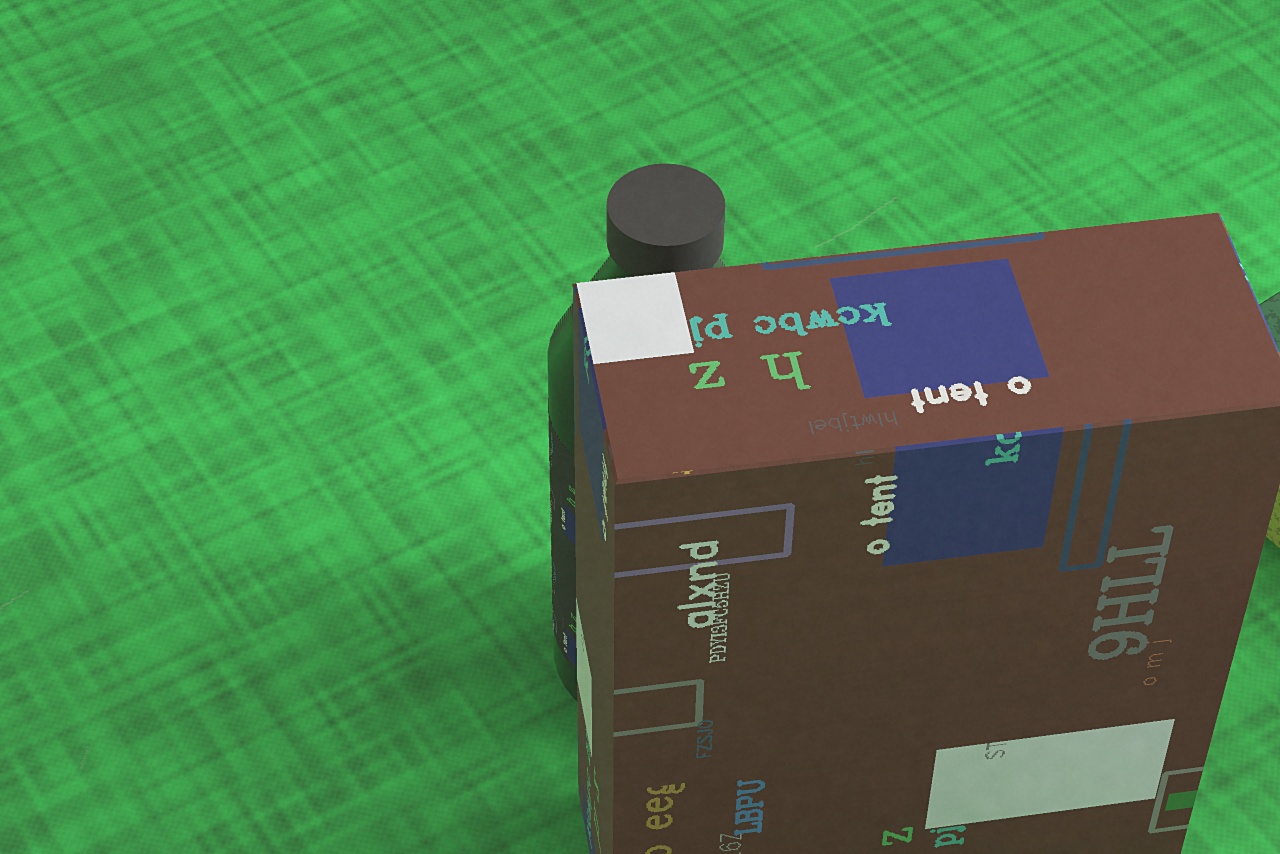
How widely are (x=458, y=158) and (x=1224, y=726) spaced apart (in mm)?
337

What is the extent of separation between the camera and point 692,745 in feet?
2.332

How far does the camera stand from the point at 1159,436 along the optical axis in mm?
651

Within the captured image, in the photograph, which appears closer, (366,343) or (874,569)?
(874,569)

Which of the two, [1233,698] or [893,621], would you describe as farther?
[1233,698]

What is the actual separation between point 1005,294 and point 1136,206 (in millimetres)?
336

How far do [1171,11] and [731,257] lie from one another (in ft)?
0.690

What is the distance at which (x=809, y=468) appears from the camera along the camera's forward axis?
2.097 feet

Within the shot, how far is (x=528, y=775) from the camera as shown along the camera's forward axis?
0.832 meters

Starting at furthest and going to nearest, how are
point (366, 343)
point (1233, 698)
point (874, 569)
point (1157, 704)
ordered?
point (366, 343), point (1233, 698), point (1157, 704), point (874, 569)

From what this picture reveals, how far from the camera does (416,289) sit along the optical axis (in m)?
0.963

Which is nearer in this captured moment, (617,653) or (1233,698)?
(617,653)

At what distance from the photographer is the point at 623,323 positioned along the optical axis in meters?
0.664

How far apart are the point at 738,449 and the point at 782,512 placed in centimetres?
2.0

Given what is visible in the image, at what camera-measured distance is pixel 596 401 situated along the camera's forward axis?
0.651 metres

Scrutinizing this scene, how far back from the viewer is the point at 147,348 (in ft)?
3.097

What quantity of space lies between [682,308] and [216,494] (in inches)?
10.98

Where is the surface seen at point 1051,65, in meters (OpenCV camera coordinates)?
(0.149, -0.131, 1.042)

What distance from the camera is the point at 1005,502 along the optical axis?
0.660 meters

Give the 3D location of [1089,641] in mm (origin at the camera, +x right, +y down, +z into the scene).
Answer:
(110, 53, 706)

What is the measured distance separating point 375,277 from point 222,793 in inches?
8.31

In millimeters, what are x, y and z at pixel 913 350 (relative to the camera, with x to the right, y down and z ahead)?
(63, -18, 659)

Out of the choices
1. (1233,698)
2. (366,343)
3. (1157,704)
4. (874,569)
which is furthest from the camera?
(366,343)
